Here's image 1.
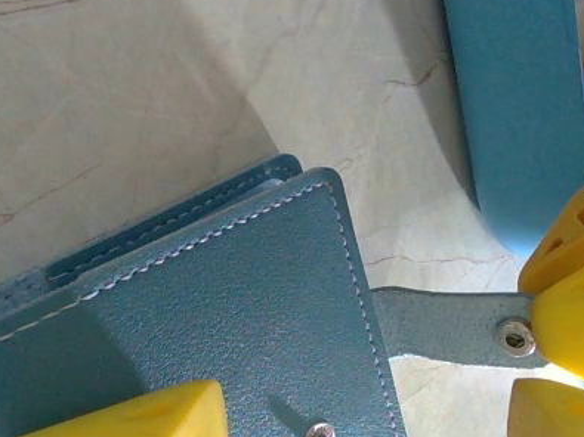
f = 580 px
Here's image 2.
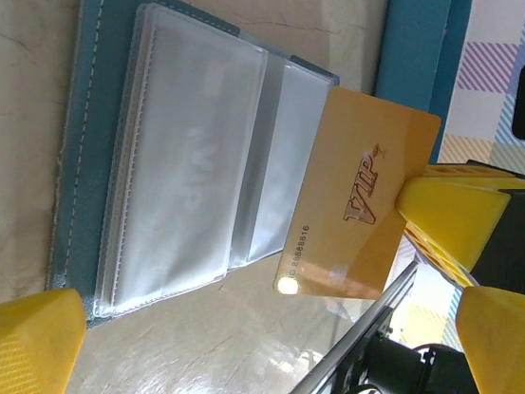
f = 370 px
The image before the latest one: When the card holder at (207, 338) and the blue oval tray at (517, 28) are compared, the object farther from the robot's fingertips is the blue oval tray.
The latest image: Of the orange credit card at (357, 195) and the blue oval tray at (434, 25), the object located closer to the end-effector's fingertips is the orange credit card.
